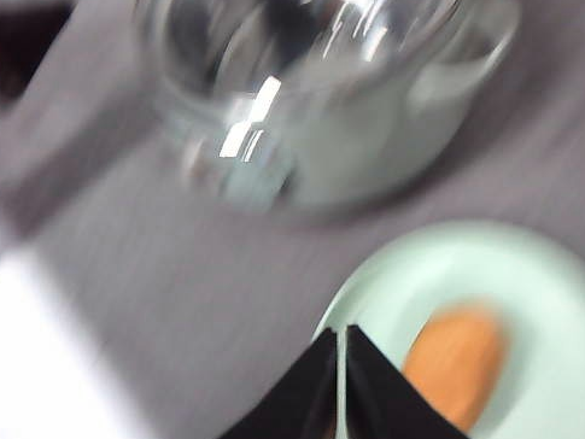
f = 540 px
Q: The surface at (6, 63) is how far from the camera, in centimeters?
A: It's roughly 46.2 cm from the lens.
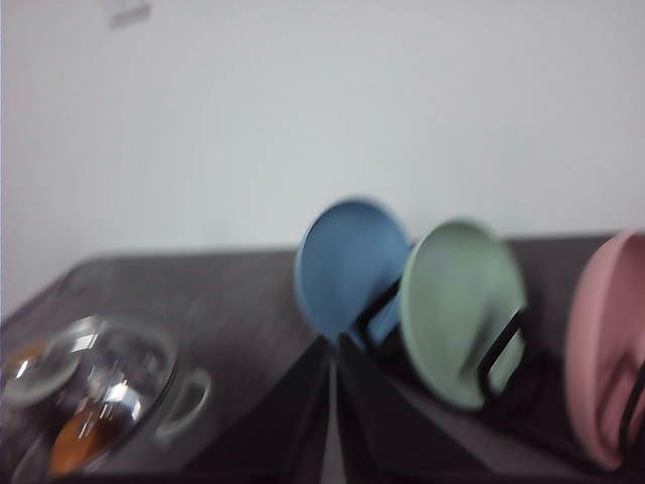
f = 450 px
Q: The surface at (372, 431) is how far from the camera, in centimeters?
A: It's roughly 7.8 cm from the lens.
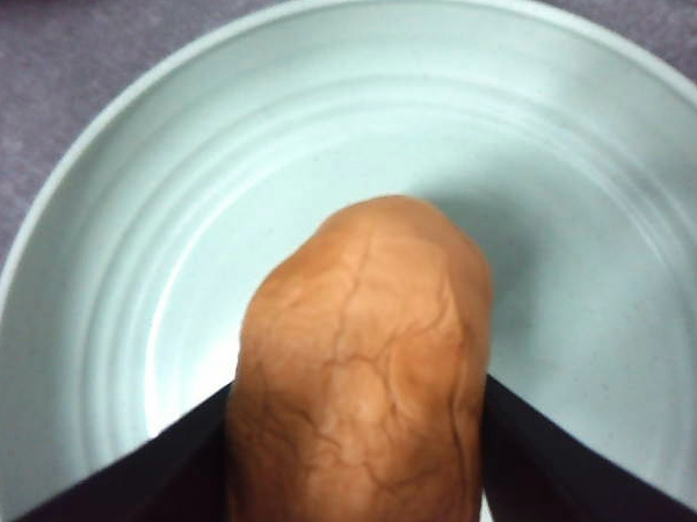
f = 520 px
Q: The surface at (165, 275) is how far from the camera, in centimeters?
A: It's roughly 14.5 cm from the lens.
